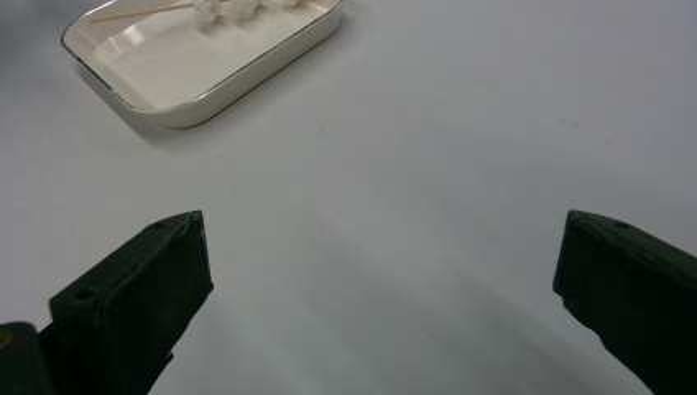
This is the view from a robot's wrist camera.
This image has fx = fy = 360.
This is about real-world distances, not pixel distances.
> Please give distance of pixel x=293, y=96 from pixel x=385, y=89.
Roughly 0.050 m in a straight line.
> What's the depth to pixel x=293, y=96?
The camera is 0.197 m from pixel x=293, y=96.
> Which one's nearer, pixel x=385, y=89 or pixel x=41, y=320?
Should be pixel x=41, y=320.
